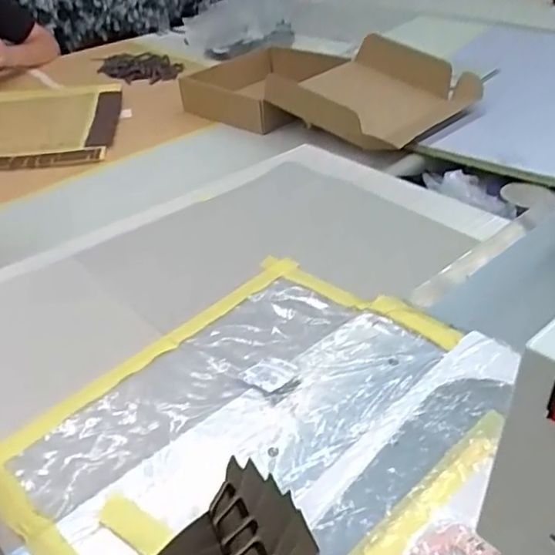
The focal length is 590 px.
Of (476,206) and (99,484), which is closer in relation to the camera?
(99,484)

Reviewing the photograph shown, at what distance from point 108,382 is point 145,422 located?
2.78 inches

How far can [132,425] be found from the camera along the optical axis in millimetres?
515

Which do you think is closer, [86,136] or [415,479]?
[415,479]

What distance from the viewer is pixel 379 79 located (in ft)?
4.463

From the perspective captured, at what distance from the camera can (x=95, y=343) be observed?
783 millimetres

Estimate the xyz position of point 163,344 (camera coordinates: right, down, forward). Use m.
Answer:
(-0.116, 0.069, 0.604)

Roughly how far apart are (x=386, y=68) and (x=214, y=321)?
95.4 centimetres

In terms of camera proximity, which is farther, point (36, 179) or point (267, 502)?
point (36, 179)

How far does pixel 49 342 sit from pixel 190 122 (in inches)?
30.93

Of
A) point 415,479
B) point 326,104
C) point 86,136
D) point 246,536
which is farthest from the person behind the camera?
point 86,136

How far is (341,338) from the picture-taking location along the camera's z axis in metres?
0.588

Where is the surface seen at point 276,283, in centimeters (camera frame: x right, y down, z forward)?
(-0.1, 0.7, 68.2)

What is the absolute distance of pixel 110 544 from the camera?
0.423 metres

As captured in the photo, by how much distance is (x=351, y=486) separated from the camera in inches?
17.78

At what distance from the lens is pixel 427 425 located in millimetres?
495

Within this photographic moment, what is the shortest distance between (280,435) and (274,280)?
0.762 feet

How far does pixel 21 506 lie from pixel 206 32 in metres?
1.680

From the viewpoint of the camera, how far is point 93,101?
4.910 feet

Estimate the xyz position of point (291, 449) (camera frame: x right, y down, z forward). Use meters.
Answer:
(0.012, 0.141, 0.484)

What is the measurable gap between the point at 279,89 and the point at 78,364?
733 mm

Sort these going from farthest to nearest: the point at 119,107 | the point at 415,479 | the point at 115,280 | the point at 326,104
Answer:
1. the point at 119,107
2. the point at 326,104
3. the point at 115,280
4. the point at 415,479

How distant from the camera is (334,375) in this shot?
0.547 metres
